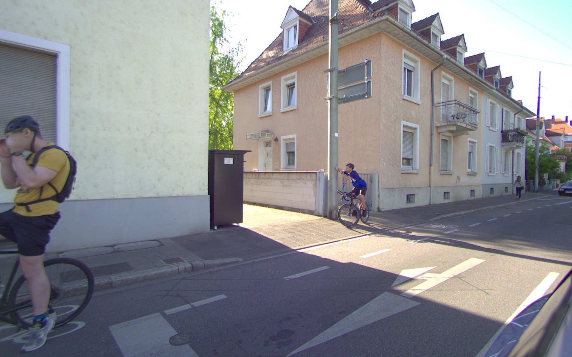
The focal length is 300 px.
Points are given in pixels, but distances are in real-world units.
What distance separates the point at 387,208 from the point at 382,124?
11.1ft

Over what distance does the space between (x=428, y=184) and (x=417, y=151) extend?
186 centimetres

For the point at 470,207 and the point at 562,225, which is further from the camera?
the point at 470,207

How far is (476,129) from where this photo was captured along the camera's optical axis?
63.1 feet

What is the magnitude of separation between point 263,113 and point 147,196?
12.6 meters

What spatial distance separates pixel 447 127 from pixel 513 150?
14.7 metres

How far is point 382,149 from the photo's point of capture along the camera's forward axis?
12178 mm

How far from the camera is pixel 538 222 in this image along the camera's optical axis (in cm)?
995

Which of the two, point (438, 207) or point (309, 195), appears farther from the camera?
point (438, 207)

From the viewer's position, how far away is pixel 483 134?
2017 cm

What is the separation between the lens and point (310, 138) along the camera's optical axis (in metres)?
15.2

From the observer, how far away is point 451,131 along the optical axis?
16.6m

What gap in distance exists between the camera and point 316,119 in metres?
14.8

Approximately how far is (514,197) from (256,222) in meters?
20.9

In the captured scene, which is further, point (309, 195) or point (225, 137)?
point (225, 137)

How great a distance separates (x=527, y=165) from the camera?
28559mm

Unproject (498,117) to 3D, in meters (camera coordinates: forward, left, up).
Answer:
(22.30, -16.31, 4.23)

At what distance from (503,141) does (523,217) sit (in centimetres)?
1502

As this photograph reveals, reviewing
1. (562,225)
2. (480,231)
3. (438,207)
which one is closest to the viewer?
(480,231)

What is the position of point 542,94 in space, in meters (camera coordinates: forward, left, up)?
(30.76, -27.12, 8.08)

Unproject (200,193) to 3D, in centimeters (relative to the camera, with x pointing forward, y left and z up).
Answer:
(710, 196, -43)

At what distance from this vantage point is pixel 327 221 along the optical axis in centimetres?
911

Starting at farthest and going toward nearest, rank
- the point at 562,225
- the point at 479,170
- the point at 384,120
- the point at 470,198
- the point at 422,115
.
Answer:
the point at 479,170, the point at 470,198, the point at 422,115, the point at 384,120, the point at 562,225
